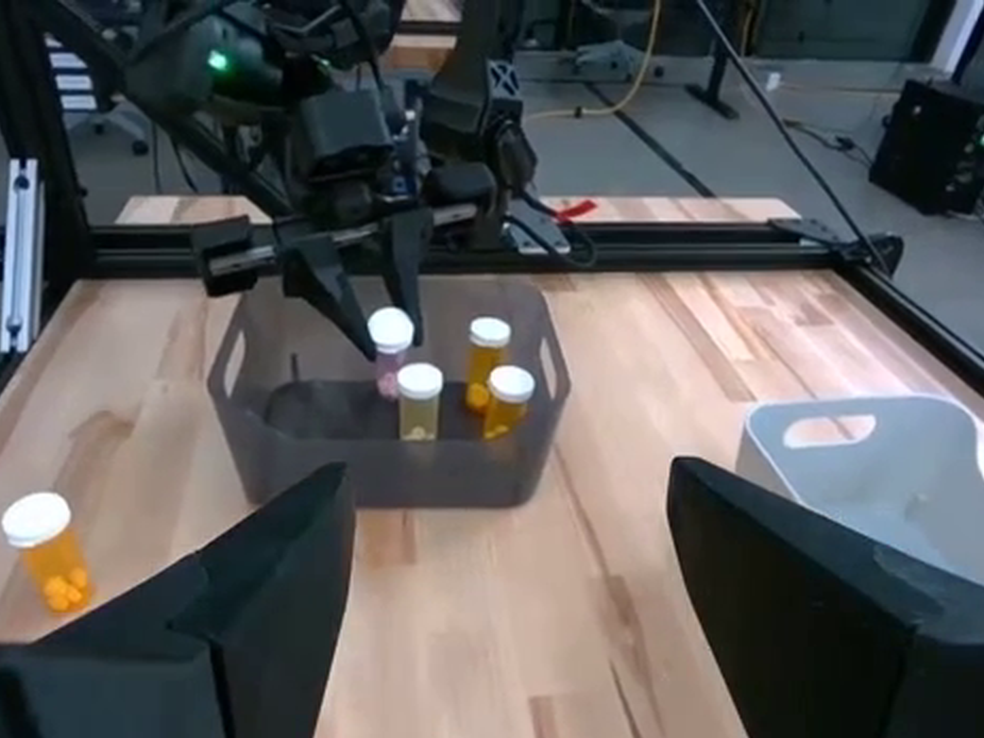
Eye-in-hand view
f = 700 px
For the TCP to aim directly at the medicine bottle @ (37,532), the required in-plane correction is 19.9 centimeters left and 11.5 centimeters down.
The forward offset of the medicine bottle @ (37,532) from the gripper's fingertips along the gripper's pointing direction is 16.6 centimeters.
